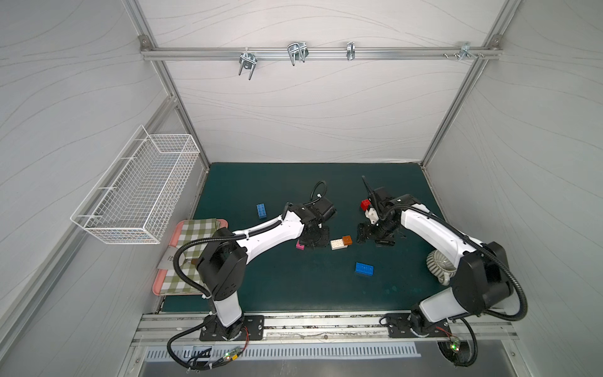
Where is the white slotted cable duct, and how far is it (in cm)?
(399, 349), 71.8 cm
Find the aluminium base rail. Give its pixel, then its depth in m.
(327, 326), 0.763 m
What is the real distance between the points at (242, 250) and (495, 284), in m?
0.51
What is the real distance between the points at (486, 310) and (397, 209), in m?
0.27
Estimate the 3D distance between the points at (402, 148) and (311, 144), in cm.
47.7
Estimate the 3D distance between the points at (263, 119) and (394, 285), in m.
0.88
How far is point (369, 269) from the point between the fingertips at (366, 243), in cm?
10.2
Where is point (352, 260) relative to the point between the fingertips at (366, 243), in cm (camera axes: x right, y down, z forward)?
-4.2, 8.2, 5.3
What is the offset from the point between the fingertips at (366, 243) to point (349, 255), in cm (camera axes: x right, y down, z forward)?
-5.2, 6.6, 7.1
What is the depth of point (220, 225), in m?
0.99
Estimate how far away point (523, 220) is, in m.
0.72
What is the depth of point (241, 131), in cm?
110.8
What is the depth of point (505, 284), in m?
0.46
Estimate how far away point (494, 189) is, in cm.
82.4
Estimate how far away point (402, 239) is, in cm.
69.0
